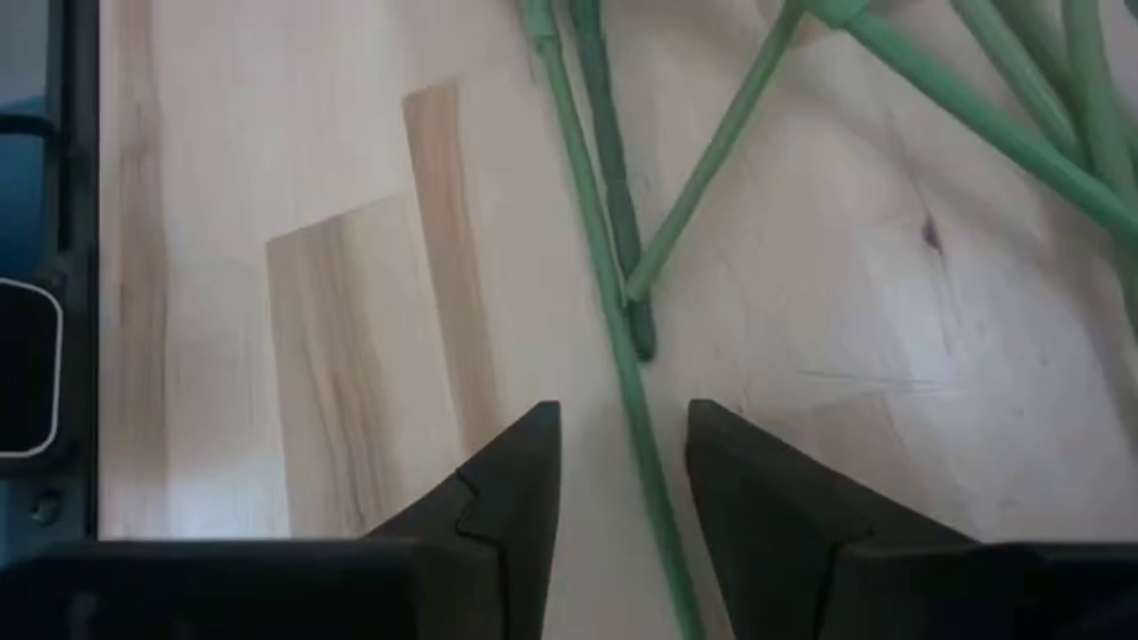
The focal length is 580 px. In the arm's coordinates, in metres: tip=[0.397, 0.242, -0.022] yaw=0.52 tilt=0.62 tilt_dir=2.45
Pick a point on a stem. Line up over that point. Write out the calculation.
Stem: at (614, 320)
Going straight down, the gripper lands at: (626, 419)
Gap right in the image ≈ 0.000 m
Gap up in the image ≈ 0.017 m
Image right, in the arm's axes = (cos(yaw), sin(yaw)) = (cos(0.52), sin(0.52)) = (0.868, 0.497)
Image up, in the arm's axes = (-sin(yaw), cos(yaw)) = (-0.497, 0.868)
Move = gap right * image right + gap up * image up = 0.000 * (0.868, 0.497) + 0.017 * (-0.497, 0.868) = (-0.008, 0.015) m
Target = tip + move = (0.397, 0.242) + (-0.008, 0.015) = (0.389, 0.257) m
Length of the move = sqrt((-0.008)^2 + 0.015^2) = 0.017 m
Lined up already (within 0.02 m)? 0.017 < 0.02, so yes
